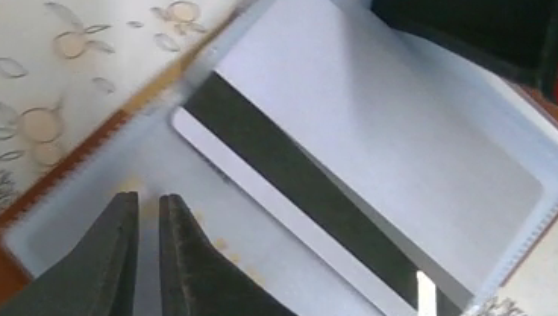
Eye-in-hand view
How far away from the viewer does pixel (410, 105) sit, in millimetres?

197 millimetres.

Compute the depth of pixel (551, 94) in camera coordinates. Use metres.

The depth is 0.117 metres.

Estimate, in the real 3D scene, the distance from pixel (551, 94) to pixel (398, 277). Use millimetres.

Around 81 millimetres, point to point.

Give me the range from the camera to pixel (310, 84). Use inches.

Depth: 7.4 inches.

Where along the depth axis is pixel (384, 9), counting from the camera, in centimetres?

The depth is 18.7 centimetres.

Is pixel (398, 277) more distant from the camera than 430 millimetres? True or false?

False

